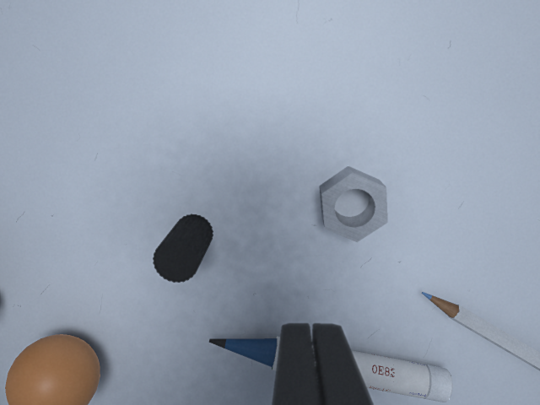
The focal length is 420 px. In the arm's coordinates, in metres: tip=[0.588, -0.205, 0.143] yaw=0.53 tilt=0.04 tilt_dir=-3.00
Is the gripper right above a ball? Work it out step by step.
Ball: pixel (54, 373)
Spot straight below the gripper: (302, 228)
Error right in the image: about -0.104 m
Error up in the image: about -0.057 m
Image right, in the arm's axes = (cos(yaw), sin(yaw)) = (cos(0.53), sin(0.53)) = (0.863, 0.506)
Image up, in the arm's axes = (-sin(yaw), cos(yaw)) = (-0.506, 0.863)
Move = error right * image right + error up * image up = -0.104 * (0.863, 0.506) + (-0.057) * (-0.506, 0.863) = (-0.061, -0.102) m
New position = tip + move = (0.588, -0.205) + (-0.061, -0.102) = (0.527, -0.307) m
Distance to move = sqrt((-0.061)^2 + (-0.102)^2) = 0.119 m
Lined up (within 0.02 m)? 0.119 >= 0.02, so no
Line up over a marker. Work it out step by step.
Marker: pixel (369, 365)
Spot straight below the gripper: (302, 228)
Error right in the image: about 0.032 m
Error up in the image: about -0.062 m
Image right, in the arm's axes = (cos(yaw), sin(yaw)) = (cos(0.53), sin(0.53)) = (0.863, 0.506)
Image up, in the arm's axes = (-sin(yaw), cos(yaw)) = (-0.506, 0.863)
Move = error right * image right + error up * image up = 0.032 * (0.863, 0.506) + (-0.062) * (-0.506, 0.863) = (0.059, -0.037) m
New position = tip + move = (0.588, -0.205) + (0.059, -0.037) = (0.647, -0.242) m
Distance to move = sqrt(0.059^2 + (-0.037)^2) = 0.070 m
Lined up before the move (within 0.02 m)? 0.070 >= 0.02, so no
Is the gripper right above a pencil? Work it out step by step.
Pencil: pixel (488, 331)
Spot straight below the gripper: (302, 228)
Error right in the image: about 0.085 m
Error up in the image: about -0.045 m
Image right, in the arm's axes = (cos(yaw), sin(yaw)) = (cos(0.53), sin(0.53)) = (0.863, 0.506)
Image up, in the arm's axes = (-sin(yaw), cos(yaw)) = (-0.506, 0.863)
Move = error right * image right + error up * image up = 0.085 * (0.863, 0.506) + (-0.045) * (-0.506, 0.863) = (0.096, 0.004) m
New position = tip + move = (0.588, -0.205) + (0.096, 0.004) = (0.684, -0.201) m
Distance to move = sqrt(0.096^2 + 0.004^2) = 0.096 m
Lined up (within 0.02 m)? 0.096 >= 0.02, so no
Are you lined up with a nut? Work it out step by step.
Nut: pixel (361, 220)
Spot straight below the gripper: (302, 228)
Error right in the image: about 0.024 m
Error up in the image: about 0.007 m
Image right, in the arm's axes = (cos(yaw), sin(yaw)) = (cos(0.53), sin(0.53)) = (0.863, 0.506)
Image up, in the arm's axes = (-sin(yaw), cos(yaw)) = (-0.506, 0.863)
Move = error right * image right + error up * image up = 0.024 * (0.863, 0.506) + 0.007 * (-0.506, 0.863) = (0.017, 0.018) m
New position = tip + move = (0.588, -0.205) + (0.017, 0.018) = (0.605, -0.187) m
Distance to move = sqrt(0.017^2 + 0.018^2) = 0.025 m
Lined up (within 0.02 m)? 0.025 >= 0.02, so no
